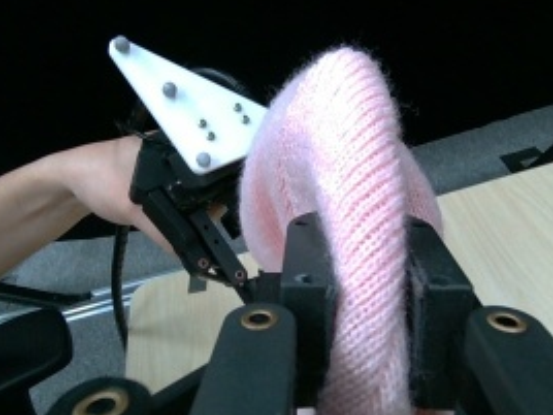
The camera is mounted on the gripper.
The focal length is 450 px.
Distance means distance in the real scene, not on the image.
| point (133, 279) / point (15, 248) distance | 1126mm |
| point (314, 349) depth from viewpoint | 82mm |
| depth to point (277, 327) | 72mm |
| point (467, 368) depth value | 72mm |
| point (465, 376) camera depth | 73mm |
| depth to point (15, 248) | 369mm |
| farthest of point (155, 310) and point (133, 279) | Point (133, 279) |
